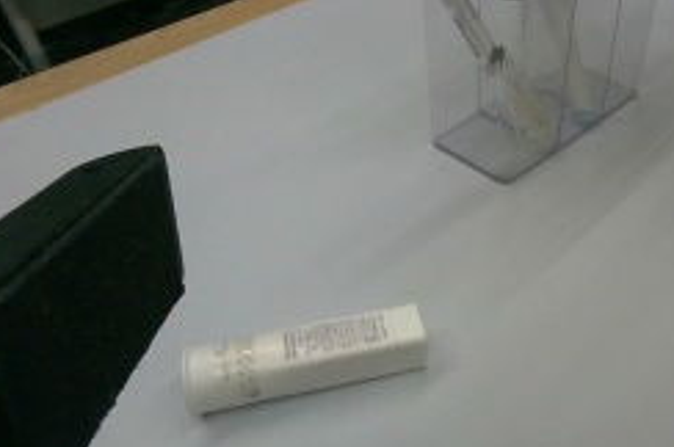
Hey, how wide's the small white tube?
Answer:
23 millimeters
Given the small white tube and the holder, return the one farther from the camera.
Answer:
the holder
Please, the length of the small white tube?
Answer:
87 millimeters
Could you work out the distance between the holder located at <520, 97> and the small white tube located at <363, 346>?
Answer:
139 millimeters
